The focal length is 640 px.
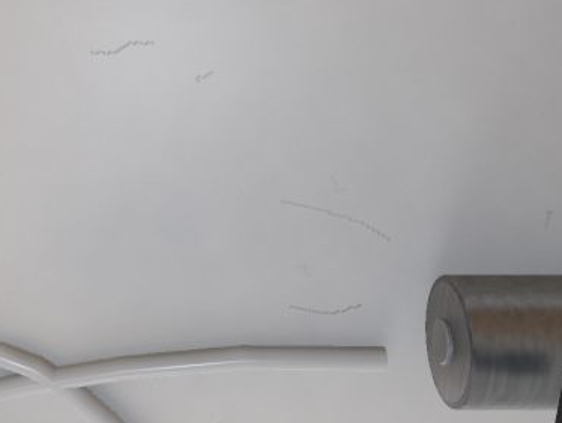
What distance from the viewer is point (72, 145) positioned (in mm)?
123

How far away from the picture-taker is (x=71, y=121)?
121 millimetres

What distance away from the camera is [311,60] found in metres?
0.122

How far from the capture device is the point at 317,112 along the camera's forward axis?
0.126 m

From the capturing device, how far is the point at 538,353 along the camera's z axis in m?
0.120

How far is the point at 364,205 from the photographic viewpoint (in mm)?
134

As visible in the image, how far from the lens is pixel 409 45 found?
123mm

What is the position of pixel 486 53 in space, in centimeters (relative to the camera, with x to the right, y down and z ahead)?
(3.8, -3.0, 12.5)

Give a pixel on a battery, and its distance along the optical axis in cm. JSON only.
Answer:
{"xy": [556, 336], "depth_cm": 12.1}

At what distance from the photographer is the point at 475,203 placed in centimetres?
13.6

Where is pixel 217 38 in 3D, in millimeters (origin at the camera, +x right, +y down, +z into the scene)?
(-12, -32, 118)
